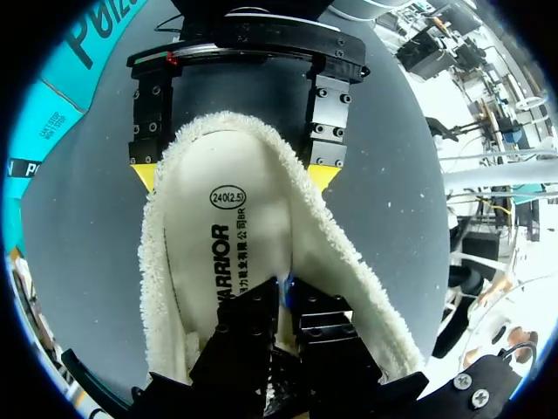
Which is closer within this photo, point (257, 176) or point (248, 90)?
point (257, 176)

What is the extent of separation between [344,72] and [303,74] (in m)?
0.07

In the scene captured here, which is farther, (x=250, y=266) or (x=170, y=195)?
(x=250, y=266)

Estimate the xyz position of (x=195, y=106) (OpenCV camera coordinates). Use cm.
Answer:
(-6.5, -8.0, 10.9)

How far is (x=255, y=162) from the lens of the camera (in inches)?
3.38

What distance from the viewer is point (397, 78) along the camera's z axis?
0.503 ft

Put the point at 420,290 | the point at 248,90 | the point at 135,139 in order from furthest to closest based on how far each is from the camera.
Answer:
the point at 420,290, the point at 248,90, the point at 135,139

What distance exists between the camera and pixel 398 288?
141 millimetres

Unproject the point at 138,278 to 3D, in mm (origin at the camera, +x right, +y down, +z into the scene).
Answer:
(-108, 48, 100)

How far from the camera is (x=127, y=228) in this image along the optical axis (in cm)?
9.9

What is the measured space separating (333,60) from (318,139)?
45 millimetres

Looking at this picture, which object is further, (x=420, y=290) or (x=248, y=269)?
(x=420, y=290)

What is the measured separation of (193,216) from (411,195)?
0.586 feet

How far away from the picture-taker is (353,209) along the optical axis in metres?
0.13

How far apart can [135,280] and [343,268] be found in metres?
0.14

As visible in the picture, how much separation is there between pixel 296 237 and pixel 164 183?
0.07m

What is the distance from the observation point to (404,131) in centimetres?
14.7

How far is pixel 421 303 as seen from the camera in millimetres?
151

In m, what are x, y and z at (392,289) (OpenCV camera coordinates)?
(0.102, 0.070, 0.140)

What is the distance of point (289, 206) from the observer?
9.3cm

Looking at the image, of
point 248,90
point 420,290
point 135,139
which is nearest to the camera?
point 135,139

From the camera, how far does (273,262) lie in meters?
0.10

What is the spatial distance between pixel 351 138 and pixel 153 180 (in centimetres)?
14.3
